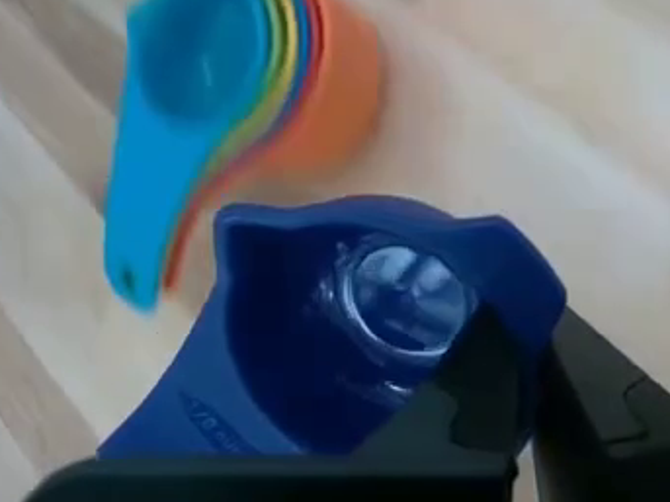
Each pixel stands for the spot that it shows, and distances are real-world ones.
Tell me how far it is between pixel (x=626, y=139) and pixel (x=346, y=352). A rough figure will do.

roughly 145 mm

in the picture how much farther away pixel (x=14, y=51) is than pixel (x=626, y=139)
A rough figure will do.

roughly 175 mm

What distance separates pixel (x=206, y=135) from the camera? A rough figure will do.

roughly 223 mm

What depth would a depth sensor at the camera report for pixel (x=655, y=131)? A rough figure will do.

roughly 203 mm

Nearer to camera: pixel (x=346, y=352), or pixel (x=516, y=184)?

pixel (x=346, y=352)

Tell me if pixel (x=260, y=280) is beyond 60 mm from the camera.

yep

